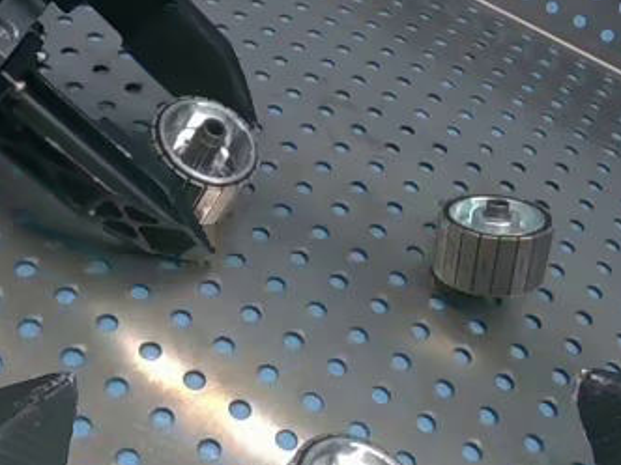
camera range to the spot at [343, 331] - 0.241 m
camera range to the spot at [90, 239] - 0.233 m
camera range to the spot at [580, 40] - 0.433 m
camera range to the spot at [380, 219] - 0.284 m
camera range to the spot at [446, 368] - 0.245 m
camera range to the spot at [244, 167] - 0.241 m
